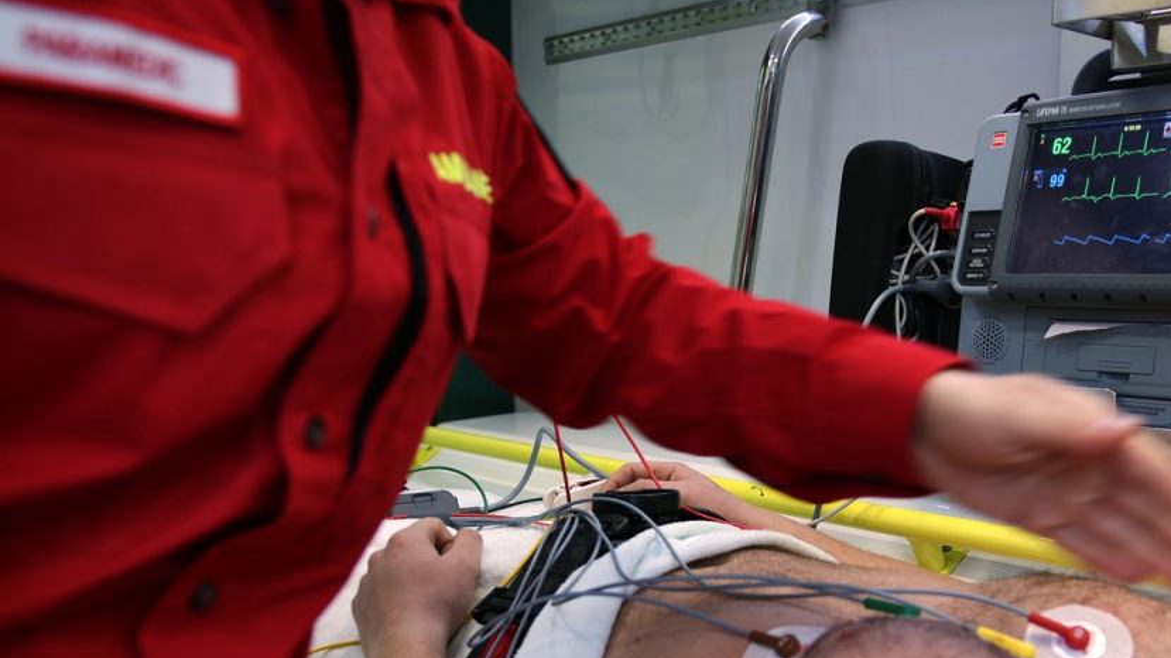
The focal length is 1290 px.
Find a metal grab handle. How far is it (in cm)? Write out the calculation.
Pixel: (767, 137)
Edge pixels: (732, 285), (798, 13)
Size in pixels = sqrt((798 - 732)^2 + (285 - 13)^2) = 280 px
Real size: about 31.9 cm
Depth = focal length * real size / size in pixels = 1290 * 31.9 / 280 = 147.0 cm
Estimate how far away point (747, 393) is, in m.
0.717
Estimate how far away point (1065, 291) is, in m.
1.133
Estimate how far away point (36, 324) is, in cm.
48.3
